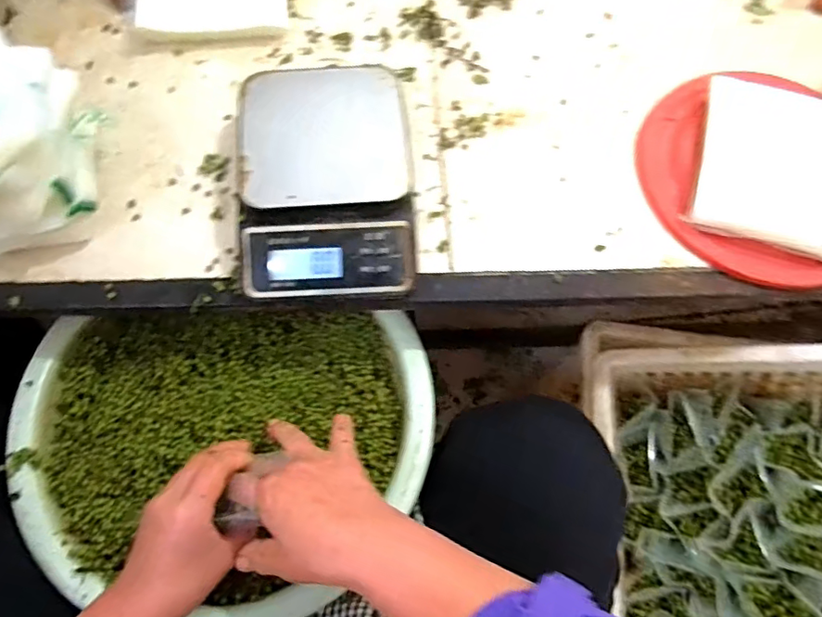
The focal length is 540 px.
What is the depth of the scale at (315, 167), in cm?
48.4
